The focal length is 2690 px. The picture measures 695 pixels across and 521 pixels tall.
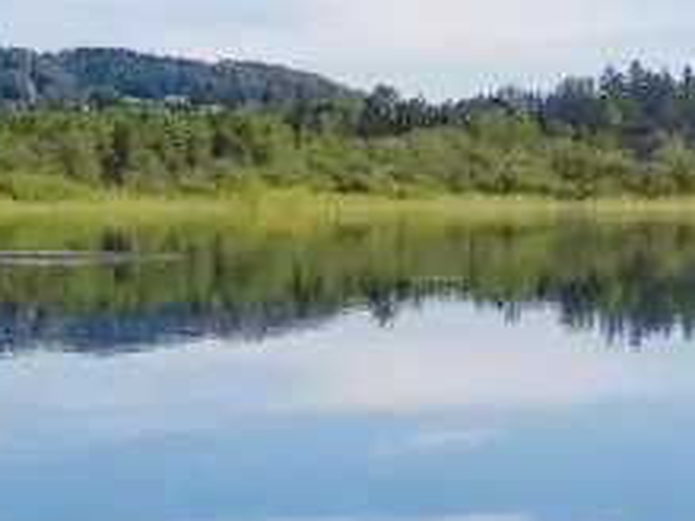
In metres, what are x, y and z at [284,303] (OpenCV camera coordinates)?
(-1.29, 0.87, 54.77)

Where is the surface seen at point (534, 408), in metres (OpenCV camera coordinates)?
(2.32, 1.83, 33.26)

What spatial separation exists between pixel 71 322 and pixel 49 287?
11.0 m

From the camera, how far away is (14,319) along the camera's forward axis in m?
48.8

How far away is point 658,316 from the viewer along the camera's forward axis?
50.7 metres

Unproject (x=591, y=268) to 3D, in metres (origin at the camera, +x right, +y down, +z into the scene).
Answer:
(6.53, 0.21, 71.75)

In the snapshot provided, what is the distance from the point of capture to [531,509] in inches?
945

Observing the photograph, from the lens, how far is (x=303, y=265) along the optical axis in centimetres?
7317

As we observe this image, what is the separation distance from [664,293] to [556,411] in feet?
85.4

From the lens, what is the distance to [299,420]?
3161 cm

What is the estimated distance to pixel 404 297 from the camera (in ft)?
189

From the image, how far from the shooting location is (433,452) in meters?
28.5

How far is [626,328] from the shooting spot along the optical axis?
4747cm

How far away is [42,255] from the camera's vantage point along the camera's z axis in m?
75.3
